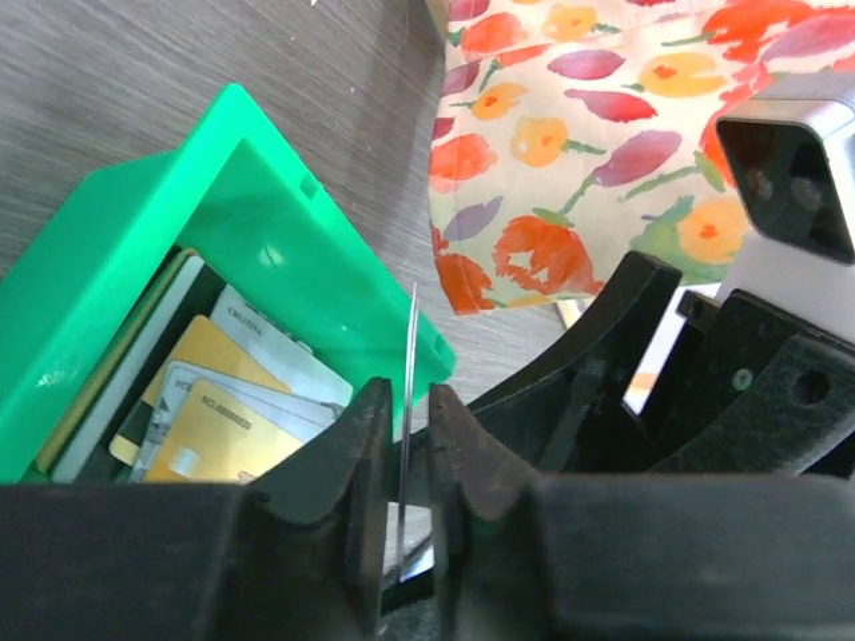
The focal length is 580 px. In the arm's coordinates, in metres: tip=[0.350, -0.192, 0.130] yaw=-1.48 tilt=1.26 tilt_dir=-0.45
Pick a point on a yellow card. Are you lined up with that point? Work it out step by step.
Yellow card: at (222, 446)
Where the gripper would land if lowered vertically: (190, 388)
Gap right in the picture ≈ 0.014 m
Gap up in the picture ≈ -0.020 m
Picture right, in the arm's axes = (cos(yaw), sin(yaw)) = (cos(-1.48), sin(-1.48)) = (0.091, -0.996)
Picture up, in the arm's axes = (-sin(yaw), cos(yaw)) = (0.996, 0.091)
Move = gap right × picture right + gap up × picture up = 0.014 × (0.091, -0.996) + (-0.020) × (0.996, 0.091) = (-0.019, -0.016) m
Goal = tip + move = (0.350, -0.192) + (-0.019, -0.016) = (0.331, -0.208) m
Length of the move = √((-0.019)² + (-0.016)²) = 0.025 m
Lined up (within 0.02 m)? 0.025 ≥ 0.02, so no
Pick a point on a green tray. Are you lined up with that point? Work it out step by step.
Green tray: at (226, 196)
Where the gripper would land if lowered vertically: (190, 388)
Gap right in the picture ≈ -0.012 m (measured in the arm's xy plane; from this camera angle, the point appears right of the landing spot)
Gap up in the picture ≈ 0.059 m
Picture right, in the arm's axes = (cos(yaw), sin(yaw)) = (cos(-1.48), sin(-1.48)) = (0.091, -0.996)
Picture up, in the arm's axes = (-sin(yaw), cos(yaw)) = (0.996, 0.091)
Move = gap right × picture right + gap up × picture up = -0.012 × (0.091, -0.996) + 0.059 × (0.996, 0.091) = (0.058, 0.017) m
Goal = tip + move = (0.350, -0.192) + (0.058, 0.017) = (0.408, -0.175) m
Length of the move = √(0.058² + 0.017²) = 0.060 m
Lined up (within 0.02 m)? 0.060 ≥ 0.02, so no
